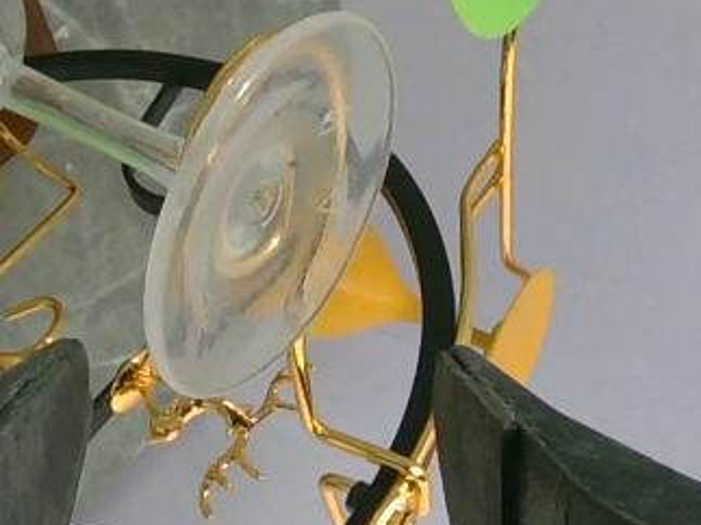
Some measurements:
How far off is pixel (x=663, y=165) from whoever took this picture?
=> 571 mm
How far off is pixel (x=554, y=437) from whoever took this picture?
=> 107 mm
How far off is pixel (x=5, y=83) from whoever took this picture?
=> 169 mm
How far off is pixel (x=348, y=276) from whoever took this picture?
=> 380 mm
